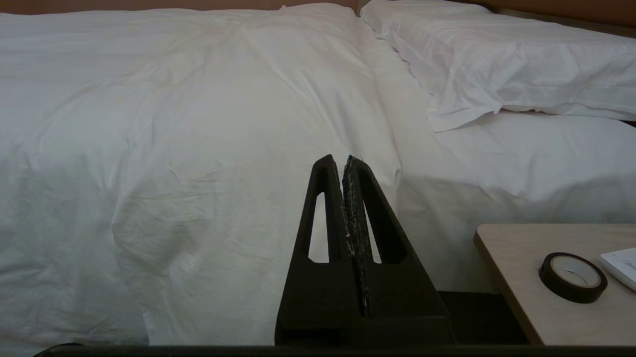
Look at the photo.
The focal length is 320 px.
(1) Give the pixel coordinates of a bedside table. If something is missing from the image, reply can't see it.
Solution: x=516, y=267
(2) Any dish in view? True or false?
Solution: false
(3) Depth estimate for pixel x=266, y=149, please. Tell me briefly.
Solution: It's roughly 15.8 inches from the lens.
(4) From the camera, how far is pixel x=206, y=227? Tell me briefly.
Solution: Depth: 15.6 inches.
